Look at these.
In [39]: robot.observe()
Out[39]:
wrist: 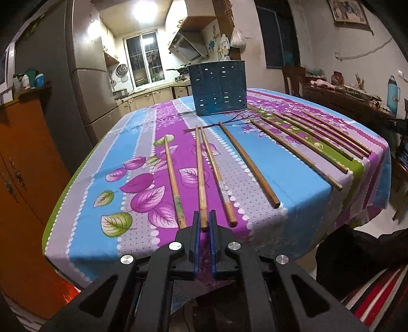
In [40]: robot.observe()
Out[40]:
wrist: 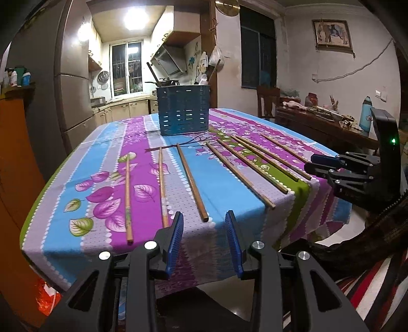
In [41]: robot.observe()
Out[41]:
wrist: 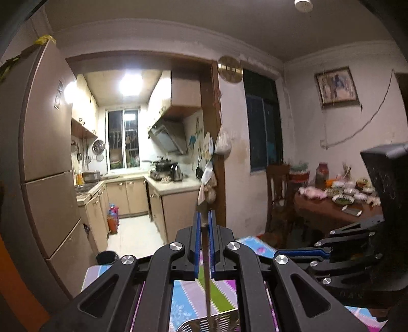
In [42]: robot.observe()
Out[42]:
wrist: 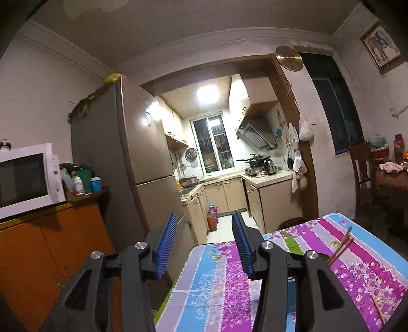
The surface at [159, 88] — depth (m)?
1.547 m

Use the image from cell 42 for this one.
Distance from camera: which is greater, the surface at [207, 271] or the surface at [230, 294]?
the surface at [207, 271]

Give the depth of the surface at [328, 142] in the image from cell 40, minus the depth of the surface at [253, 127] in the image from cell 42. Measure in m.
-1.376 m

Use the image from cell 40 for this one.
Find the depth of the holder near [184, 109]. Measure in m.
0.407 m

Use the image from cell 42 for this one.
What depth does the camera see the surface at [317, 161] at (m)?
1.267 m

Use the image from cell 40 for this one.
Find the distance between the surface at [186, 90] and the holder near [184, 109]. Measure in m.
0.057 m

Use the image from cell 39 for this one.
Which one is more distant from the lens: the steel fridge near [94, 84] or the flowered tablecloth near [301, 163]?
the steel fridge

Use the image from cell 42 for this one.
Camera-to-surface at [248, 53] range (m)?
1.275 m

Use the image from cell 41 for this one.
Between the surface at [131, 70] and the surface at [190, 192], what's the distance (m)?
1.820 m

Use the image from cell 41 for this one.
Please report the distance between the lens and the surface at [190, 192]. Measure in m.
1.689 m

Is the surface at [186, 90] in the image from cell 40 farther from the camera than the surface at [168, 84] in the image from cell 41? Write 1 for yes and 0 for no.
0

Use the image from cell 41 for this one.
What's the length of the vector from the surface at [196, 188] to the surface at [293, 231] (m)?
1.454 m

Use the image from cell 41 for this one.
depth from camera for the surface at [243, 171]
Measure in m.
1.643 m

